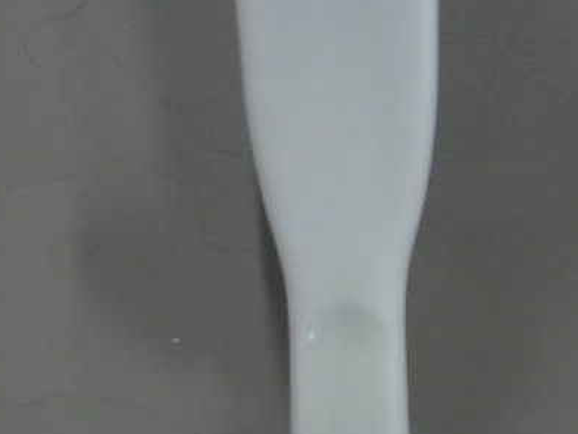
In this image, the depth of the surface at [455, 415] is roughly 21.5 centimeters.
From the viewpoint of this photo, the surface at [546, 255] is 20.9 centimeters away.
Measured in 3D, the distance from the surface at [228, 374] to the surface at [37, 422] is 6.6 centimeters.
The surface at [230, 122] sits 21.1 centimeters from the camera.
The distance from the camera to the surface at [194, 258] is 21.5 centimeters.
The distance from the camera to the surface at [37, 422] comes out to 22.4 centimeters.
